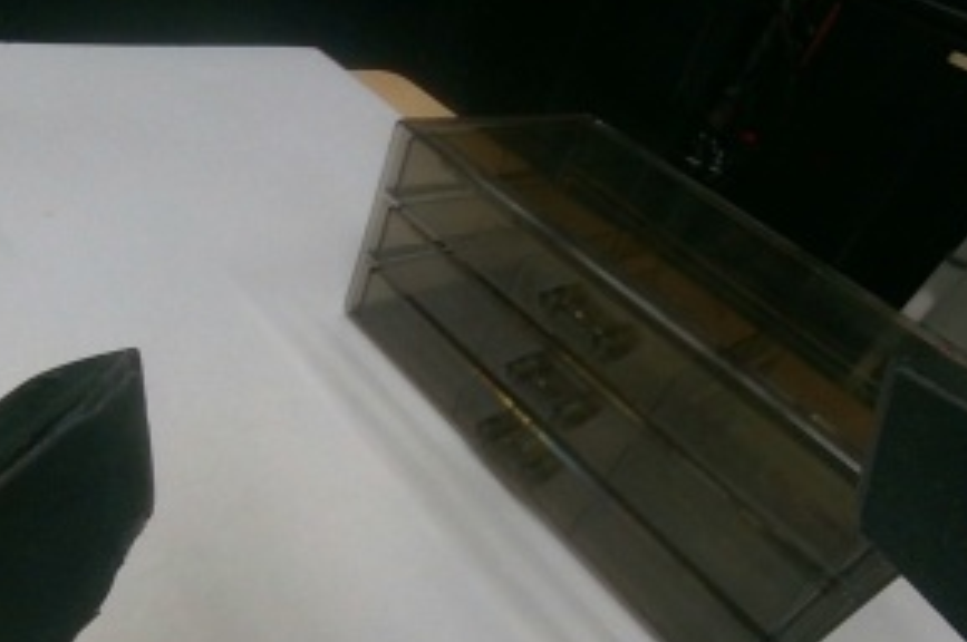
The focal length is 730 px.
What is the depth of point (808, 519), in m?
0.215
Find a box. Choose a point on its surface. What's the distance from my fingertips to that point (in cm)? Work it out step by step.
Where the fingertips would meet: at (485, 379), depth ≈ 11.2 cm
Box: at (647, 356), depth ≈ 24.3 cm
Ahead = object depth - fingertip depth = 24.3 - 11.2 = 13.1 cm
Right of the fingertips ≈ 6.5 cm
Down from the fingertips ≈ 0.0 cm
Straight-line distance = √(ahead² + right² + down²) = √(13.1² + 6.5² + 0.0²) = 14.6 cm
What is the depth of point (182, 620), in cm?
22.2
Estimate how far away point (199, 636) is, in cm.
21.9
